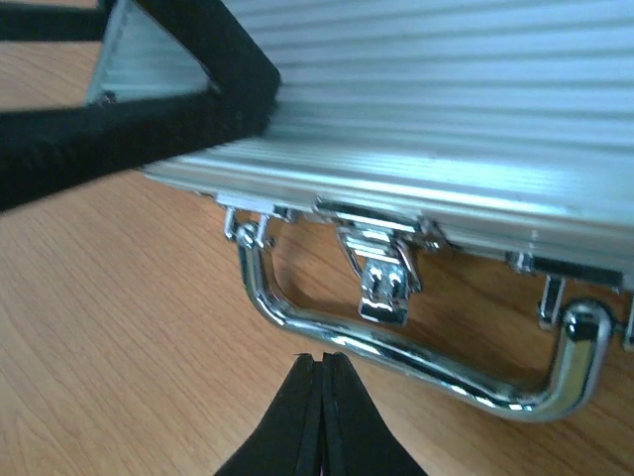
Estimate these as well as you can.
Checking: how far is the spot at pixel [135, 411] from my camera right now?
Maybe 6.8 in.

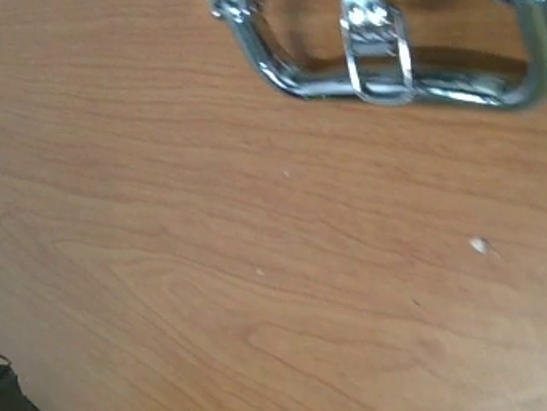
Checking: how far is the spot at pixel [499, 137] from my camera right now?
Maybe 6.2 in.

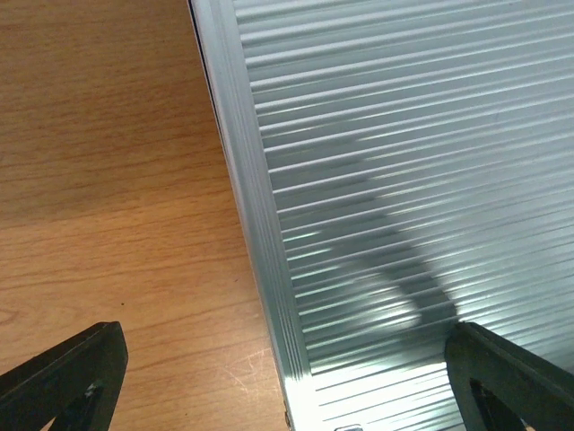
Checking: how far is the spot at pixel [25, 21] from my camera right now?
Maybe 4.8 in.

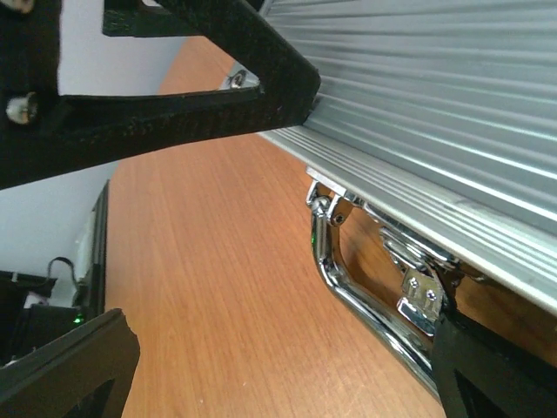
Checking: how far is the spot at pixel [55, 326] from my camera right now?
Maybe 15.3 in.

